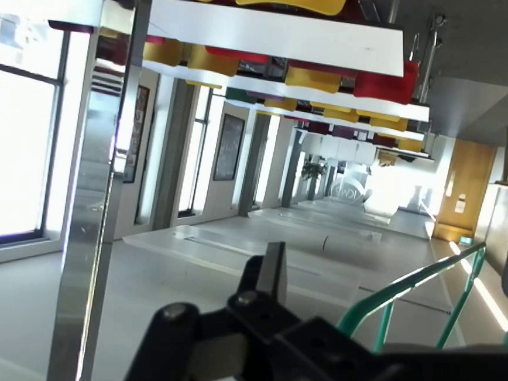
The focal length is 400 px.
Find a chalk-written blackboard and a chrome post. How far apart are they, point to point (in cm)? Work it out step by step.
Chalk-written blackboard: at (232, 129), depth ~ 692.3 cm
Chrome post: at (74, 318), depth ~ 30.4 cm
Difference in the image plane ~ 186.1 cm
Depth difference = 692.3 - 30.4 = 661.9 cm
Distance = sqrt(difference in the image plane**2 + depth difference**2) = sqrt(186.1**2 + 661.9**2) = 687.6 cm
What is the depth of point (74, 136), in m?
4.23
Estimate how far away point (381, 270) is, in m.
5.99
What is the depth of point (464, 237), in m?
7.82
